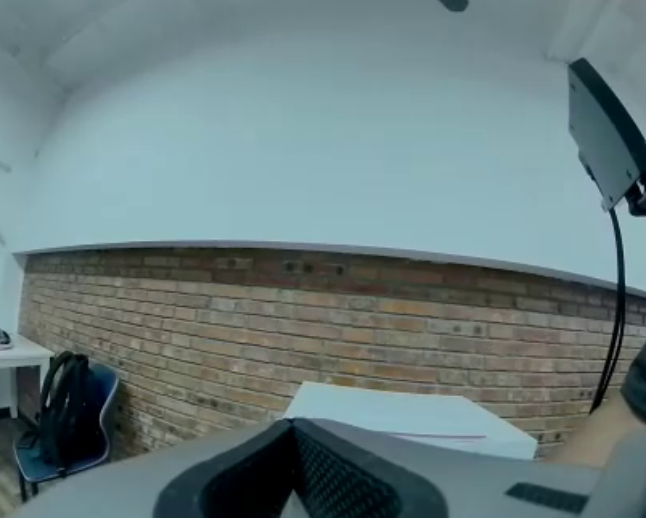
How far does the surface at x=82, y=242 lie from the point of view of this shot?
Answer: 89.2 cm
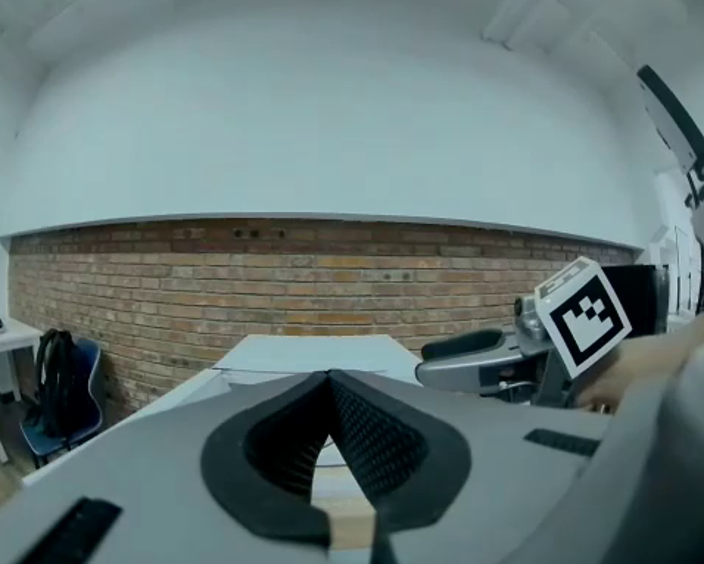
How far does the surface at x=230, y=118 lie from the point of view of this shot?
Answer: 69.1 cm
